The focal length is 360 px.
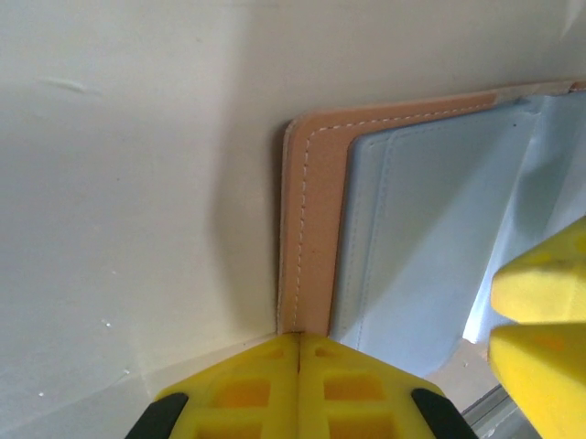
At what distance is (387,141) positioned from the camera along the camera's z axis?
0.074m

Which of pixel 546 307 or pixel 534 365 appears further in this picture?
pixel 546 307

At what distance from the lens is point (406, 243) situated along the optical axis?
95mm

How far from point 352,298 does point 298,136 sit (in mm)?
47

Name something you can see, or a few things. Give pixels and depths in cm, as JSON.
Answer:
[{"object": "card holder", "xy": [311, 230], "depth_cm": 7.6}]

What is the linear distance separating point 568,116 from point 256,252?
0.113m

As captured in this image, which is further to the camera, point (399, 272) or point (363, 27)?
point (399, 272)

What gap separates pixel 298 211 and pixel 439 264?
5.9 cm

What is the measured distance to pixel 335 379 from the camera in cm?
7.1

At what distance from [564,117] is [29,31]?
14.0 cm

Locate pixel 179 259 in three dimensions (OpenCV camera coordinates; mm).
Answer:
(-21, 7, 66)

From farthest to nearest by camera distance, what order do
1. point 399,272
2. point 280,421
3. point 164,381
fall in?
point 399,272
point 164,381
point 280,421

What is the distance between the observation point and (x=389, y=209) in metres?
0.085

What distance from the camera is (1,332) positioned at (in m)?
0.055

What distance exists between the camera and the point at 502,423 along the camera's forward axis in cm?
28.8

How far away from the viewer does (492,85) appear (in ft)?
0.312

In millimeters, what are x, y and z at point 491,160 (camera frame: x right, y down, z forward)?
(56, -16, 100)

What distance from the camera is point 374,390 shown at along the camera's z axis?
6.9 centimetres
